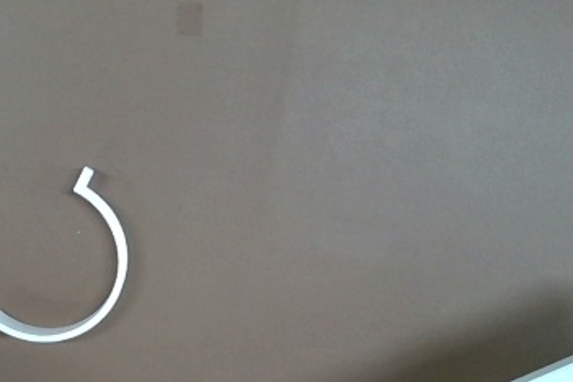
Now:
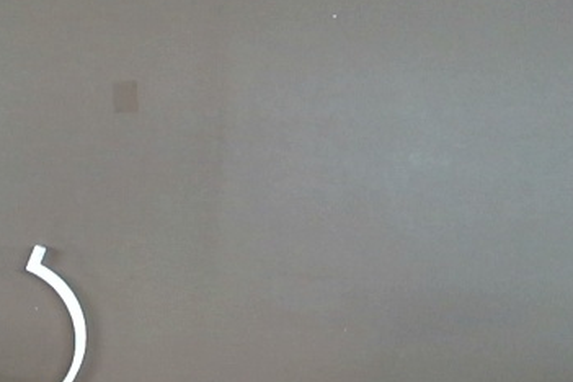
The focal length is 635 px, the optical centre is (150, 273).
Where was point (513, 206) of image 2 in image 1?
out of view
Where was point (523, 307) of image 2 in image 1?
[572, 272]
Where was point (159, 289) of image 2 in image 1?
[205, 223]
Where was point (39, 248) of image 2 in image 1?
[88, 171]
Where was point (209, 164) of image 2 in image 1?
[270, 97]
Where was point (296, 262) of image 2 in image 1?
[348, 206]
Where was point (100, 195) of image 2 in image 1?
[154, 120]
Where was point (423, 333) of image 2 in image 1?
[468, 290]
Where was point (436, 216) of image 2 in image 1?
[497, 171]
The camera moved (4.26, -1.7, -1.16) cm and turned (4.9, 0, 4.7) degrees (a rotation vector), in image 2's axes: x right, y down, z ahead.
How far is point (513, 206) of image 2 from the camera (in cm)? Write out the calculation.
Same point in image 1: out of view, so can't triangulate
Estimated depth ≈ 61.9 cm
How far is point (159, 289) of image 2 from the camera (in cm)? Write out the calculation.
Same point in image 1: (205, 223)
Lens distortion: small
With the camera's turn undone = (205, 223) rotated by (-4.9, 0, -4.7) degrees = (203, 273)
Shift in x = 203 - 159 = 44 px
Pixels from centre = 203 - 150 = 53 px
Depth = (focal length · move right - pixels from centre · move ahead) / shift = (635 · 4.26 - 53 · (-1.16)) / 44 = (2705.1 - (-61.48)) / 44 = 2766.58 / 44 = 62.9 cm
